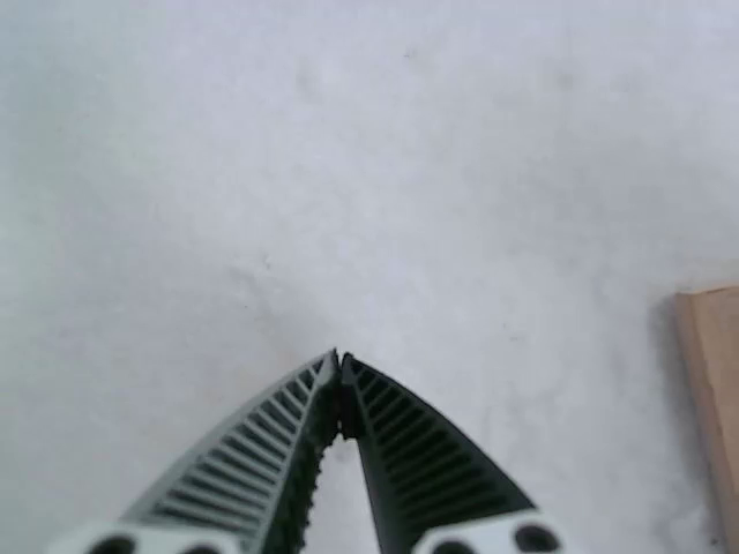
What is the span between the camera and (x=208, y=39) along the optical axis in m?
0.131

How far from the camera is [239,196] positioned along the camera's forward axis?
0.434 ft

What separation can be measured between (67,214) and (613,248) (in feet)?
0.447

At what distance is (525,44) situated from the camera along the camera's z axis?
0.124 m

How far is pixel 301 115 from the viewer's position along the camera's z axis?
130mm

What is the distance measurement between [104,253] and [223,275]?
32mm

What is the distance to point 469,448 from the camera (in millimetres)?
91

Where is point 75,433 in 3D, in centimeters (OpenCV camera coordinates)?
(-7.6, 4.4, 14.2)

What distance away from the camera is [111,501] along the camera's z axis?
14.3 cm

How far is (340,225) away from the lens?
130mm

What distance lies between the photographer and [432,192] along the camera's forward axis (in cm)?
12.8

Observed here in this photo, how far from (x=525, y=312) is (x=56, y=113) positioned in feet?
0.421

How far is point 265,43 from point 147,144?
39mm

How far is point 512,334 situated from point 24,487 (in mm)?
138

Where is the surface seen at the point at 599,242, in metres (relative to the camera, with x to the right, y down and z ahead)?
(0.057, -0.007, 0.125)

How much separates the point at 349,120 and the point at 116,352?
8.5 centimetres

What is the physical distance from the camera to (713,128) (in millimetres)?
122

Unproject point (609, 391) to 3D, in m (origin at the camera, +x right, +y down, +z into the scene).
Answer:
(0.060, 0.029, 0.127)
